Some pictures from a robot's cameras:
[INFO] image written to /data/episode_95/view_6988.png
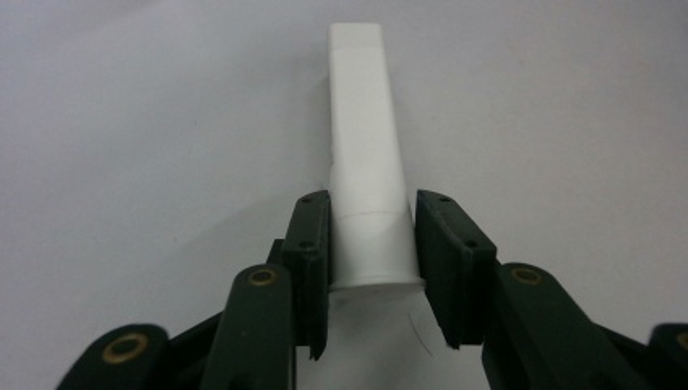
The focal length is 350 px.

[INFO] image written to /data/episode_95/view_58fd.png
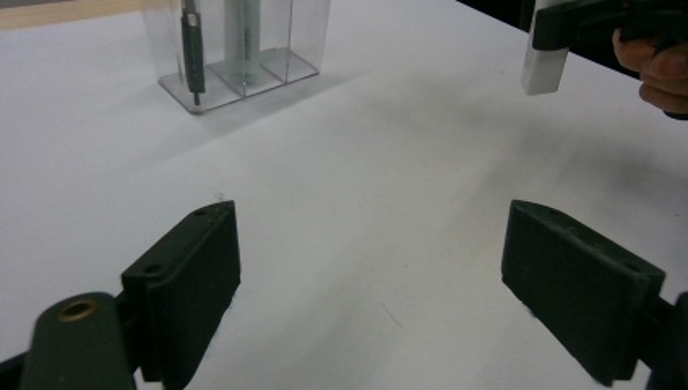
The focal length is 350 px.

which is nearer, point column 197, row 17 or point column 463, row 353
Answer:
point column 463, row 353
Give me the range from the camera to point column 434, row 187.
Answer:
24.2 centimeters
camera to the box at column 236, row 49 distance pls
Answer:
23.8 centimeters
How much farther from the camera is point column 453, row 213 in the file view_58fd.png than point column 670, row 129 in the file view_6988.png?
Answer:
7.6 centimeters
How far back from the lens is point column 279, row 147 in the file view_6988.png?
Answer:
12.8 centimeters
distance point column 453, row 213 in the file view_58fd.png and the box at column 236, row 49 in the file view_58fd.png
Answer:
18.2 centimeters
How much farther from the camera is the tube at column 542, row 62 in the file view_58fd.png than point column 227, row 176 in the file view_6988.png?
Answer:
8.8 centimeters
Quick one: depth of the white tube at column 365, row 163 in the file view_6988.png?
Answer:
8.7 centimeters
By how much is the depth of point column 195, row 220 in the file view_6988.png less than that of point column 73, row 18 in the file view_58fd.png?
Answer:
24.1 centimeters
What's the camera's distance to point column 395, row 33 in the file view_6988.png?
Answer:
15.1 centimeters
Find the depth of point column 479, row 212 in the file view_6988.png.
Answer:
12.8 centimeters
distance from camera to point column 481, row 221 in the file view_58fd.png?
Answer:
22.7 centimeters
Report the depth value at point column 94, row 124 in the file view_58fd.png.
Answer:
22.8 centimeters
